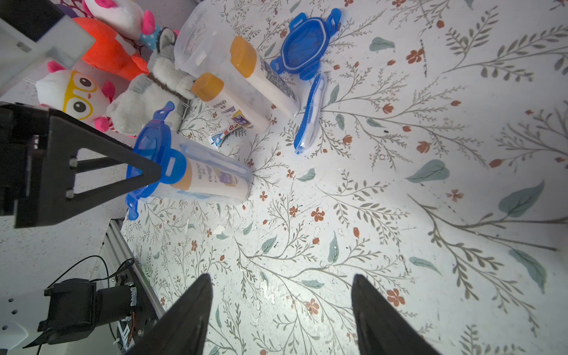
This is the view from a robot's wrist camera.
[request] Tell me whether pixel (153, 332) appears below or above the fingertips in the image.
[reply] below
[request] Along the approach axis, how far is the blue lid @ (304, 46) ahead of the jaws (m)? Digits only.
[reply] 0.312
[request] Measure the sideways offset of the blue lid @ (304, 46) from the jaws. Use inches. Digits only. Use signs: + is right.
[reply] +1.4
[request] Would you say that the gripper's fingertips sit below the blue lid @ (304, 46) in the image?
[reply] yes
